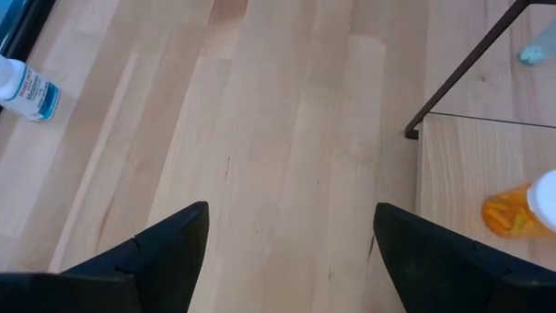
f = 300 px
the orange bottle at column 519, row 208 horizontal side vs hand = right
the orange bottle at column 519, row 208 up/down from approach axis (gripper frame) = 46 mm down
